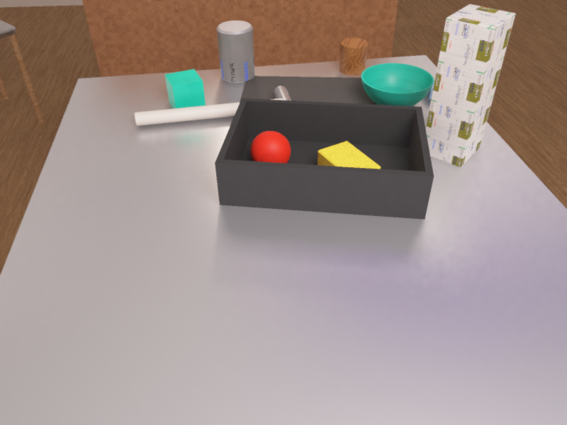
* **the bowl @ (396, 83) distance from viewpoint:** 1043 mm
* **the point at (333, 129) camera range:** 879 mm
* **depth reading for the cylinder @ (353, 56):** 1091 mm
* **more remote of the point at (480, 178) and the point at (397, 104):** the point at (397, 104)
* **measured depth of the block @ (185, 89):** 965 mm
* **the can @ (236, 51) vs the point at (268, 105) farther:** the can @ (236, 51)
